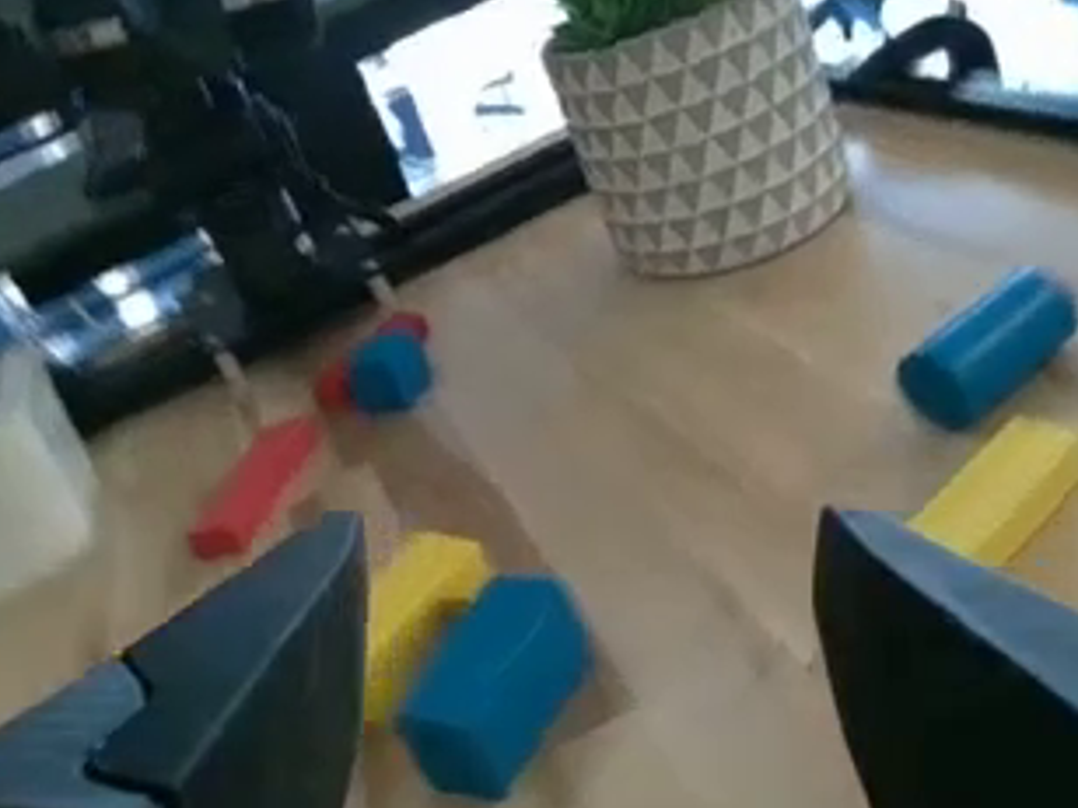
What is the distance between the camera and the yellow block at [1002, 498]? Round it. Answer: ~33 cm
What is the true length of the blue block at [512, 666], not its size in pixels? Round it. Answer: ~7 cm
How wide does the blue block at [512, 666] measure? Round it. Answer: ~4 cm
